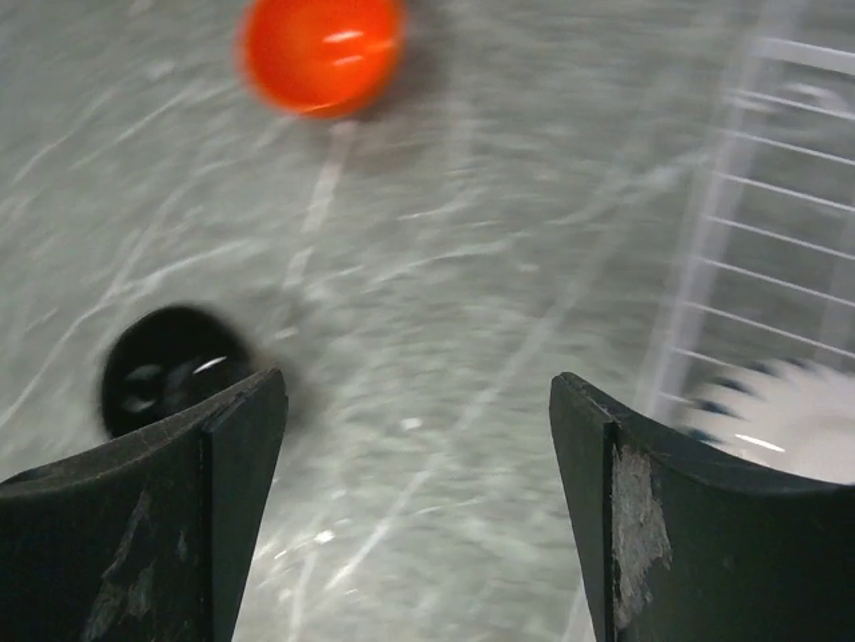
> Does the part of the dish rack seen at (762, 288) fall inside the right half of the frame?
yes
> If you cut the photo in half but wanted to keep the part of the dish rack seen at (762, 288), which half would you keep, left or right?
right
